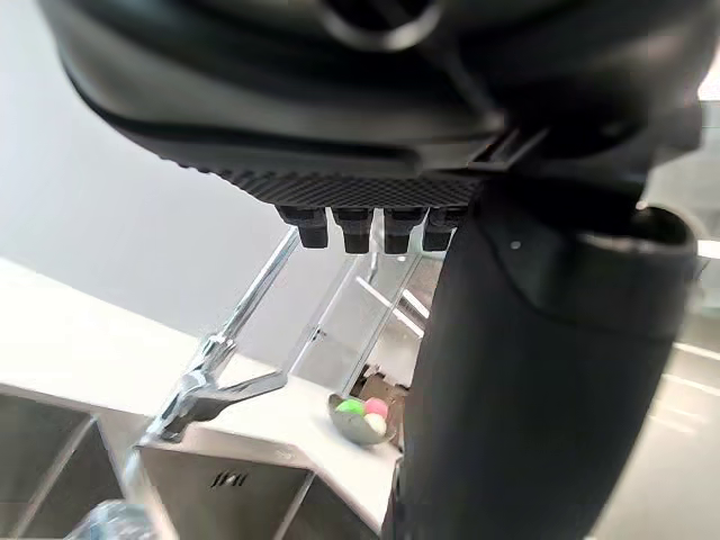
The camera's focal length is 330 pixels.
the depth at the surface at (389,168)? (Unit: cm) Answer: The distance between the lens and the surface at (389,168) is 5.5 cm.
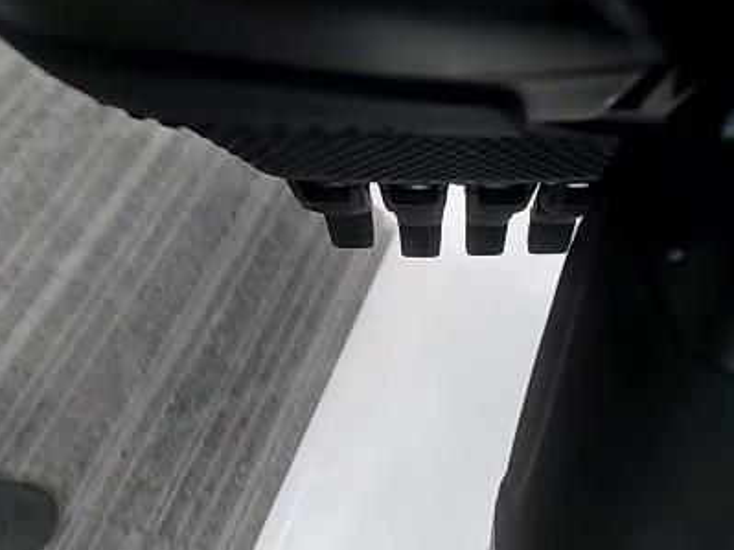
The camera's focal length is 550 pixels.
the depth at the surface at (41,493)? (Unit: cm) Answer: The distance between the lens and the surface at (41,493) is 51.1 cm.
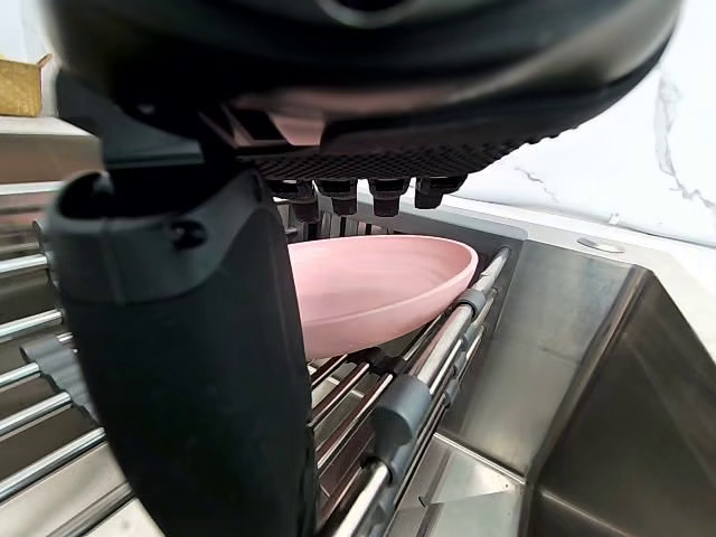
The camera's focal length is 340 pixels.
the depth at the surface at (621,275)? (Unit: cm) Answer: The distance between the lens and the surface at (621,275) is 22.4 cm.
